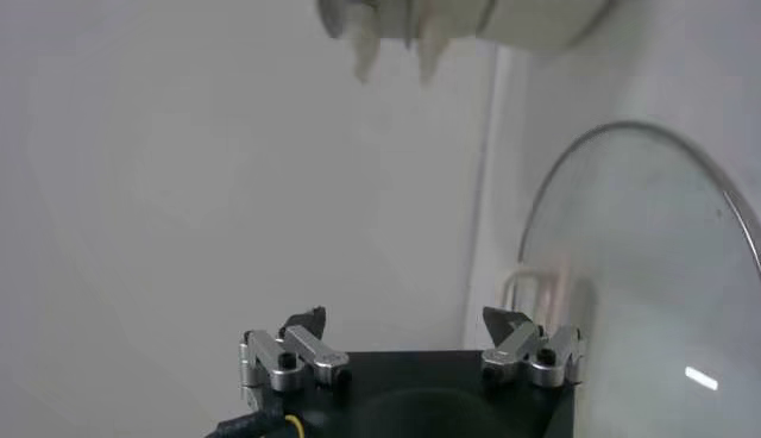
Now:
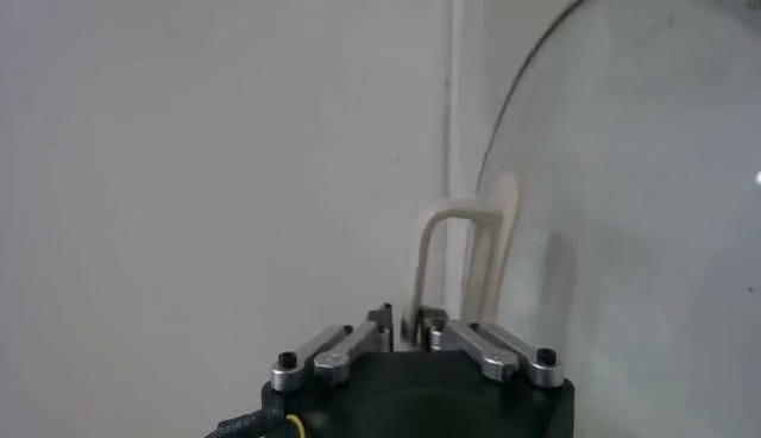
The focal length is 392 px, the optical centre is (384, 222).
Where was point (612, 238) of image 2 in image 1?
[618, 302]
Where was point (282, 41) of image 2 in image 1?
[347, 98]
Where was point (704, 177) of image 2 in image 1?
[676, 273]
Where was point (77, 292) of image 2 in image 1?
[139, 293]
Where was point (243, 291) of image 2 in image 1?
[285, 307]
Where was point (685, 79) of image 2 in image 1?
[668, 210]
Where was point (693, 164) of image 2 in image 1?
[670, 264]
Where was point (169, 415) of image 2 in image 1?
[202, 415]
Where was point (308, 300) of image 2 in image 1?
[342, 322]
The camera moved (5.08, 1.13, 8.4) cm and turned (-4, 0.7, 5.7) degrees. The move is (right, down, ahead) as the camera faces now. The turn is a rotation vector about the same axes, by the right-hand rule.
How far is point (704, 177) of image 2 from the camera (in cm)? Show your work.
Same point in image 1: (676, 273)
Lens distortion: small
Corrected for the turn = (676, 273) rotated by (4, -0.7, -5.7) degrees = (670, 217)
Disparity in y = 217 − 177 = 40 px
Pixels from centre = 217 − 222 = -5 px
Depth = (focal length × move down − pixels from centre × move ahead) ÷ disparity = (392 × 1.13 − (-5) × 8.4) ÷ 40 = (442.96 − (-42)) ÷ 40 = 484.96 ÷ 40 = 12.1 cm
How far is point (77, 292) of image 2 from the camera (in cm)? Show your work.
Same point in image 1: (139, 293)
Lens distortion: small
Corrected for the turn = (139, 293) rotated by (4, -0.7, -5.7) degrees = (142, 290)
Disparity in x = 142 − 77 = 65 px
Pixels from centre = 142 − 384 = -242 px
Depth = (focal length × move right − pixels from centre × move ahead) ÷ disparity = (392 × 5.08 − (-242) × 8.4) ÷ 65 = (1991.36 − (-2032.8)) ÷ 65 = 4024.16 ÷ 65 = 61.9 cm
